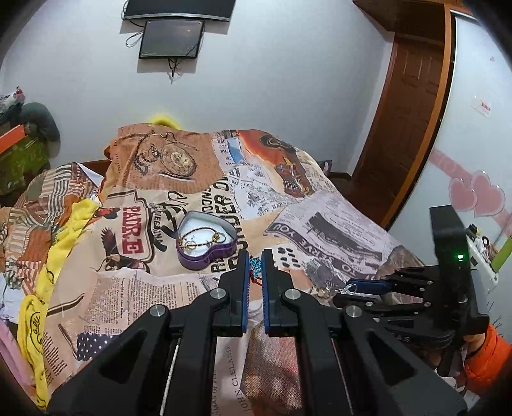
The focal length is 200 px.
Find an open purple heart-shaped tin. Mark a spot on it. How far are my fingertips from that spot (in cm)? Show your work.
Where the fingertips would meet: pixel (256, 257), depth ≈ 13.1 cm
Open purple heart-shaped tin: pixel (206, 243), depth ≈ 28.8 cm
Forward = object depth - fingertip depth = 28.8 - 13.1 = 15.7 cm
Right of the fingertips ≈ -7.6 cm
Down from the fingertips ≈ 2.2 cm
Total distance = sqrt(forward^2 + right^2 + down^2) = sqrt(15.7^2 + (-7.6)^2 + 2.2^2) = 17.6 cm
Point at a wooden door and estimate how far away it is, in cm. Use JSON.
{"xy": [409, 111], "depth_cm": 130.5}
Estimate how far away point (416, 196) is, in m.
0.964
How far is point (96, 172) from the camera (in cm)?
66.5
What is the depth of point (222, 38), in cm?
96.5
